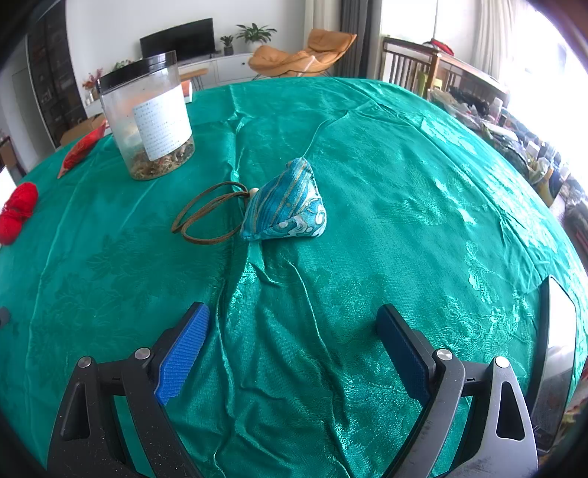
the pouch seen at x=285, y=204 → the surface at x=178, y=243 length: 7.8 centimetres.
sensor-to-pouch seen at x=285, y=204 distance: 12.3 centimetres.
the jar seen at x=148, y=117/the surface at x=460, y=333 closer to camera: The surface at x=460, y=333.
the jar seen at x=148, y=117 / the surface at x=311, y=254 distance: 17.5 centimetres.
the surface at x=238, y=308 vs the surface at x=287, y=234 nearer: The surface at x=238, y=308.
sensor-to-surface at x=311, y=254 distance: 13.7 centimetres.
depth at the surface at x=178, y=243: 14.1 centimetres.
